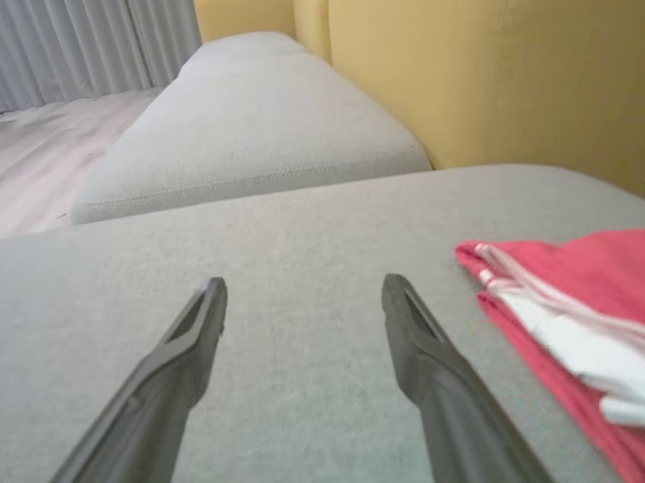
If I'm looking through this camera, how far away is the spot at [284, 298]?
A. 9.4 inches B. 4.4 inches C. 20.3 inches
A
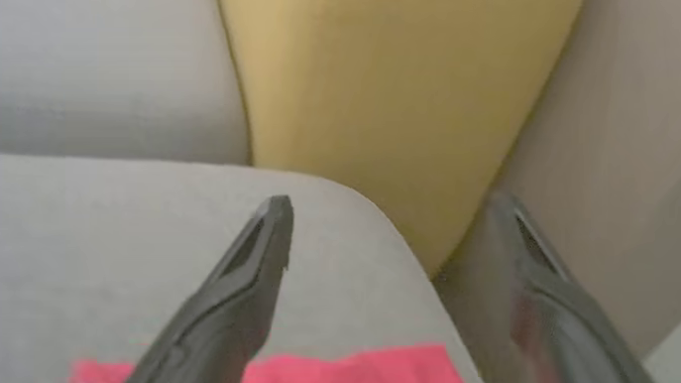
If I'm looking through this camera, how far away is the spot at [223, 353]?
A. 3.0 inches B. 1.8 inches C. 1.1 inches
A
